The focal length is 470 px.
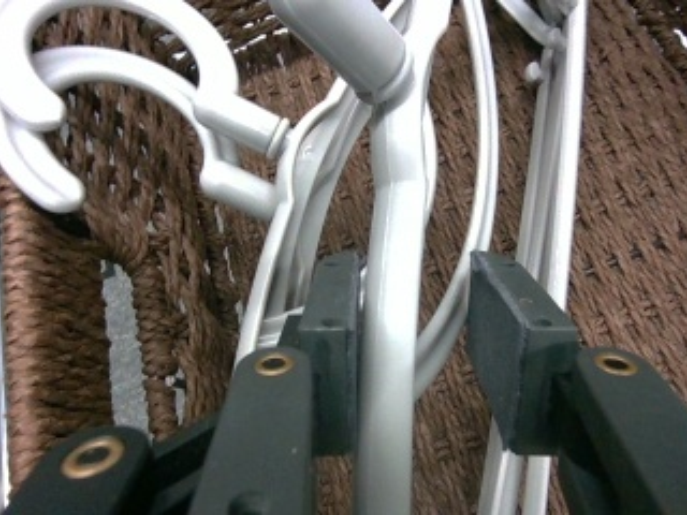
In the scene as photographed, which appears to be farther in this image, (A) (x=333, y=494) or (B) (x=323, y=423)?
(A) (x=333, y=494)

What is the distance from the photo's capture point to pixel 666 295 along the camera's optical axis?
18.4 centimetres

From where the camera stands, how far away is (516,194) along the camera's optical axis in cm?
21.1

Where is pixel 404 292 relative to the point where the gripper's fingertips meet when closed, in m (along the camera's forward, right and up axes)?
(-0.026, -0.007, 0.001)

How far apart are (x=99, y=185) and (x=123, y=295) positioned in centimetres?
3.7

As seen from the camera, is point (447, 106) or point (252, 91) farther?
point (252, 91)

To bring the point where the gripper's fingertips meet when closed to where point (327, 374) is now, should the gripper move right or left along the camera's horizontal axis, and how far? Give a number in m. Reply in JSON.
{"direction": "left", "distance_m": 0.021}

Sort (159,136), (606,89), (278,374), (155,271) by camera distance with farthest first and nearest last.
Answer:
(606,89), (159,136), (155,271), (278,374)

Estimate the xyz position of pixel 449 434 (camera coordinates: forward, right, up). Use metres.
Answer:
(0.181, 0.042, -0.070)

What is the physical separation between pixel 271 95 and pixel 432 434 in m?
0.189

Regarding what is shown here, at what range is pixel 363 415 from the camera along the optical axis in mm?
81

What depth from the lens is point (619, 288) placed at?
18.9 cm

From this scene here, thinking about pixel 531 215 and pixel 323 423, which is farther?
pixel 531 215

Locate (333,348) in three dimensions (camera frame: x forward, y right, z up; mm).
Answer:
(74, -1, -14)

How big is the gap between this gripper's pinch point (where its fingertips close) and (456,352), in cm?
9.1

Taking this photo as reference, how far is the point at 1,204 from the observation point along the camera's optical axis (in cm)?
12.0

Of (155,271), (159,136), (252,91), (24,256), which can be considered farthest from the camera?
(252,91)

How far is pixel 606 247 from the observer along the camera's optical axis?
195mm

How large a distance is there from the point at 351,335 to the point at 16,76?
0.113m

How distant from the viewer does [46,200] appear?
0.120 m

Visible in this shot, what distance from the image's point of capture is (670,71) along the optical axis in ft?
0.713

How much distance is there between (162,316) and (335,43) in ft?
0.368

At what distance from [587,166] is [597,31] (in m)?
0.081

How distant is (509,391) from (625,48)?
0.230 metres

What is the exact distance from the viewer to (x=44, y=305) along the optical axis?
0.112 metres

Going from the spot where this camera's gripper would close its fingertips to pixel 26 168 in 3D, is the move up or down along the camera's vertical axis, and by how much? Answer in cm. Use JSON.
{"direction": "up", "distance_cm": 2.9}

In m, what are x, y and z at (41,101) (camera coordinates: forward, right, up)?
(0.123, -0.076, 0.039)
